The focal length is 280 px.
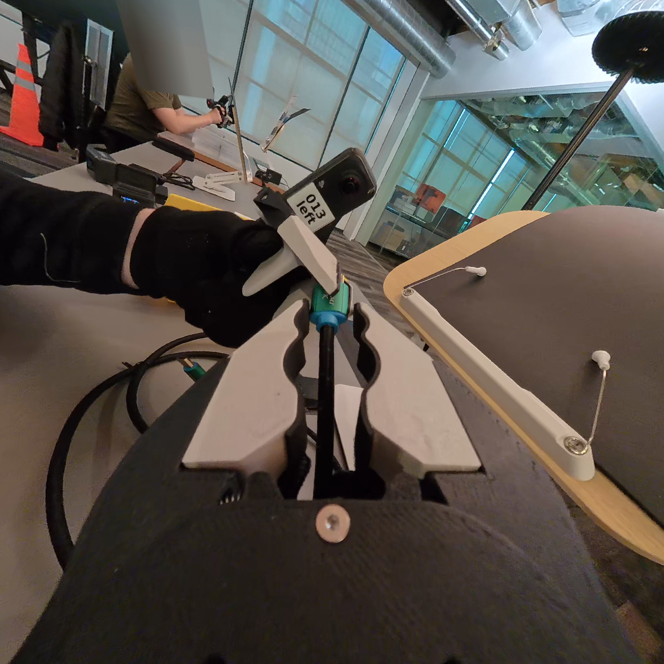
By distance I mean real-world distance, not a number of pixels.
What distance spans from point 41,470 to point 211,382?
217 millimetres

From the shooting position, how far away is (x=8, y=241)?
222 mm

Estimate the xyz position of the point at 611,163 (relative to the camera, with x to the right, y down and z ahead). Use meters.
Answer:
(3.464, -2.095, 3.455)

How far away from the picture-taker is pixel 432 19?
12.490ft

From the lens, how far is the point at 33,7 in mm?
2239

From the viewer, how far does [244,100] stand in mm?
4111

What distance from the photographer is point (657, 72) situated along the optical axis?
4.067 feet

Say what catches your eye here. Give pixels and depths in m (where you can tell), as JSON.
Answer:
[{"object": "black cable", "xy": [324, 395]}, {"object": "blue collar", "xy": [328, 319], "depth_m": 0.137}]

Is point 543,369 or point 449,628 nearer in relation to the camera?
point 449,628

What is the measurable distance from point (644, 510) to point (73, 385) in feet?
1.404

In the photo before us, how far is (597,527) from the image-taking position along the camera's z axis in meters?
1.518

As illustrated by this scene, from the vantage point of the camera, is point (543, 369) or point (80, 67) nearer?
point (543, 369)

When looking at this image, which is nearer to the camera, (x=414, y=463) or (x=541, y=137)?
(x=414, y=463)

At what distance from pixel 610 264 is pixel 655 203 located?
503.1 cm

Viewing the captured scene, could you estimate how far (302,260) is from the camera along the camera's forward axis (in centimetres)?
15.2

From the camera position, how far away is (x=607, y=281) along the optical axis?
267 millimetres

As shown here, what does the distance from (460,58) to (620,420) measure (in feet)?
17.727

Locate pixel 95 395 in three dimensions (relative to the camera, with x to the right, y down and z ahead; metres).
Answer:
(-0.204, 0.054, 0.240)
